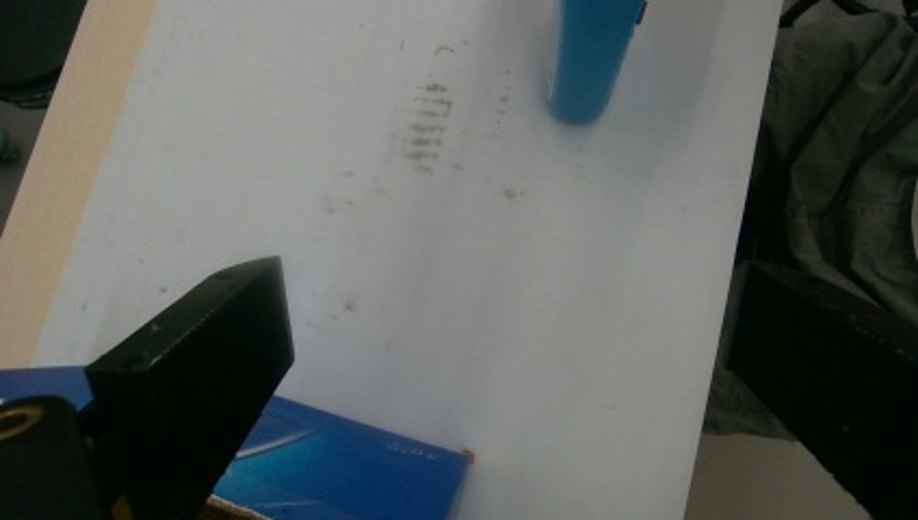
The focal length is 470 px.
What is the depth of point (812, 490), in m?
0.942
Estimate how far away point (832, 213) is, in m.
0.436
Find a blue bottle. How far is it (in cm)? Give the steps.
Location: (581, 81)
Edges: (554, 52), (620, 64)
Apparent size = √((620 - 554)² + (64 - 52)²) = 67 px
True size ≈ 3.9 cm
Depth = focal length × true size / apparent size = 470 × 3.9 / 67 = 27.4 cm
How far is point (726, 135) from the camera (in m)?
0.337
